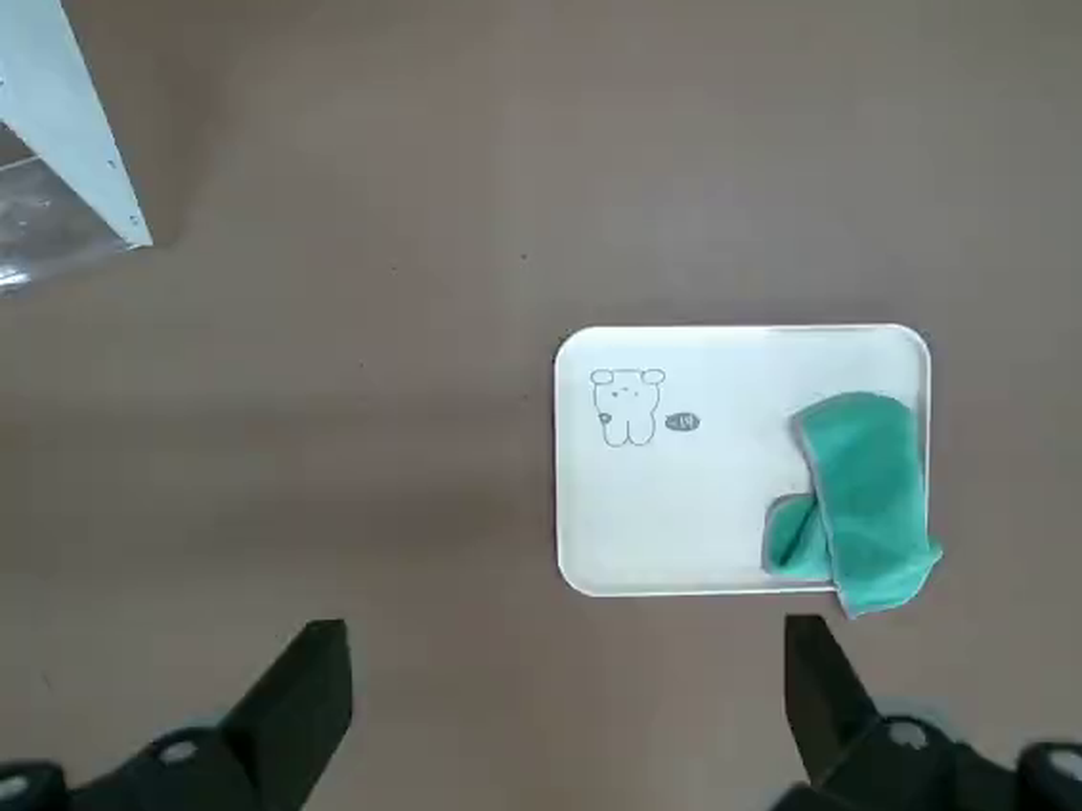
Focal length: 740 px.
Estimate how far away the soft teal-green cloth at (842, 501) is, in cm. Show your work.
Physical size ≈ 17.4 cm
Endpoints: (823, 402), (864, 612)
Apparent size = √((864 - 823)² + (612 - 402)²) = 214 px
Depth = focal length × physical size / apparent size = 740 × 17.4 / 214 = 60.2 cm
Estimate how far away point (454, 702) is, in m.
0.613
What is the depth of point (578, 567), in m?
0.608
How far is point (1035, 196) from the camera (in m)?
0.607
